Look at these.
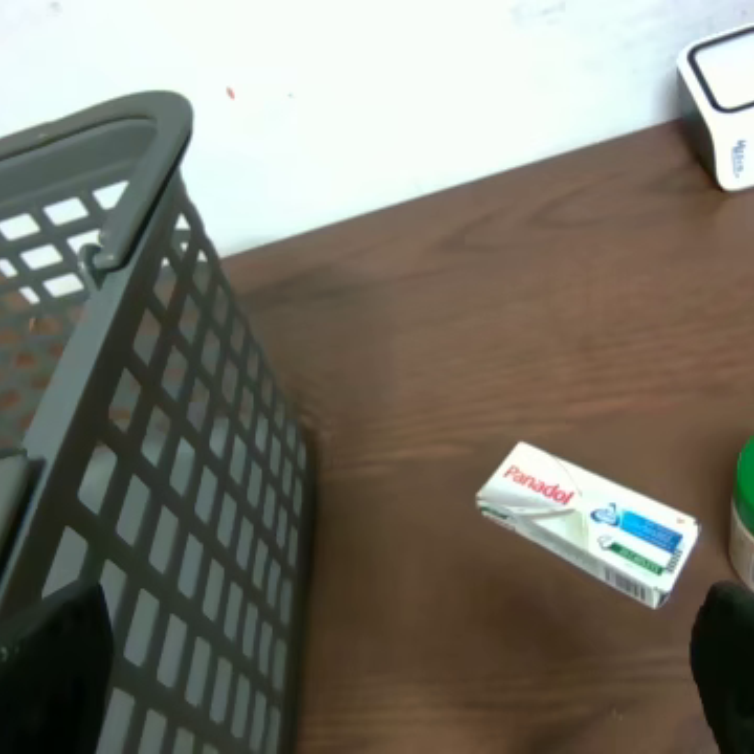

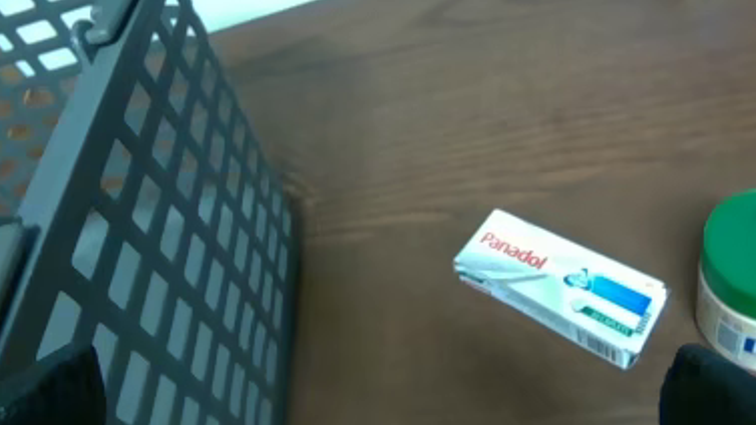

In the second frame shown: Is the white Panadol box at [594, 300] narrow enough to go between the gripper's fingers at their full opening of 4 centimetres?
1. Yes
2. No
2
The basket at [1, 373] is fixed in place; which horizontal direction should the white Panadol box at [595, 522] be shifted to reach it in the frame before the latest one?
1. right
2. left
2
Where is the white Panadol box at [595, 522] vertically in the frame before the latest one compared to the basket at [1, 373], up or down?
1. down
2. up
1
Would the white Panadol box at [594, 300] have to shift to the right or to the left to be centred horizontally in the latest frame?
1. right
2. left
2
